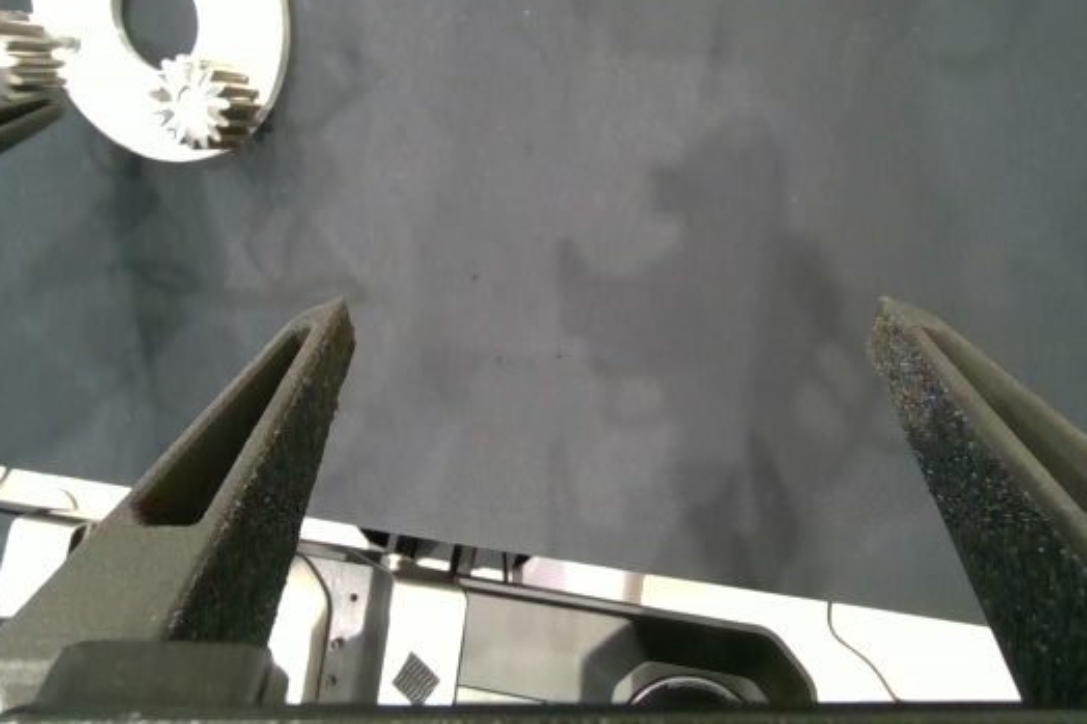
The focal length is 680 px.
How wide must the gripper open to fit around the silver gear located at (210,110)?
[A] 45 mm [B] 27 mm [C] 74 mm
A
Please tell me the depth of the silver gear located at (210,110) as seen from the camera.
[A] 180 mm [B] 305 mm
B
